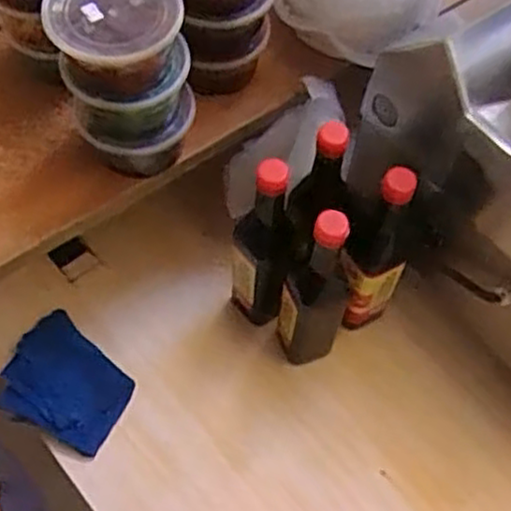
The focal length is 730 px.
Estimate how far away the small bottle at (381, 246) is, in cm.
78.0
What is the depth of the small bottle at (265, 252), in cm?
77.3
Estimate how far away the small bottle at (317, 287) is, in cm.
74.8
